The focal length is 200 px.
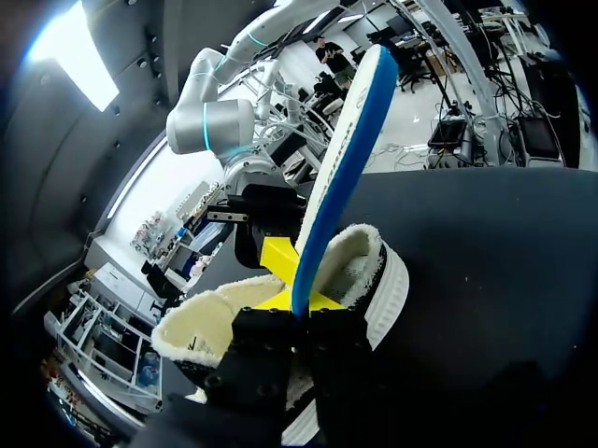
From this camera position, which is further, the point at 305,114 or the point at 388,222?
the point at 305,114

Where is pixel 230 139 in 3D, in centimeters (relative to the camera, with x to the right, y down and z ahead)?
(-13.1, -14.9, 33.0)

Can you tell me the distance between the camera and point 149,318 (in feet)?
8.441

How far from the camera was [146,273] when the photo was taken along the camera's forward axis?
2.587 meters

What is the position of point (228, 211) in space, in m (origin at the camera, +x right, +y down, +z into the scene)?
(-0.073, -0.008, 0.190)

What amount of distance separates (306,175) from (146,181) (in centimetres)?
379.1

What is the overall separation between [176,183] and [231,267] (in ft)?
14.263

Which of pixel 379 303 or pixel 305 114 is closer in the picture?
pixel 379 303

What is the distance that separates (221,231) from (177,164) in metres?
3.446

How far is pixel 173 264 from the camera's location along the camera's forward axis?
3695 mm

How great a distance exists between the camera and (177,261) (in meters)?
3.754

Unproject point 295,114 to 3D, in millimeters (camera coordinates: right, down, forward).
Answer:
(-49, -998, 1684)

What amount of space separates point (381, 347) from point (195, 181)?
4669mm

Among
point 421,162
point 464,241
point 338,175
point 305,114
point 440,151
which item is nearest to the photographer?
point 338,175

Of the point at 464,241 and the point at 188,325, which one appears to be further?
the point at 464,241

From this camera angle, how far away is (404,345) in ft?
0.345

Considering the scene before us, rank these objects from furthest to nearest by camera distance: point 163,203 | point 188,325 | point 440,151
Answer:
point 163,203, point 440,151, point 188,325

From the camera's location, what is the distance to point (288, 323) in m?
0.076

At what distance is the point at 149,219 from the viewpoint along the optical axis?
3528 millimetres

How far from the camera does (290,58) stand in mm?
3977

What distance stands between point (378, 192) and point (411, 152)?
1612mm

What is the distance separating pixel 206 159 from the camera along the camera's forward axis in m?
4.024

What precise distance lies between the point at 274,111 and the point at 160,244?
392.3 cm
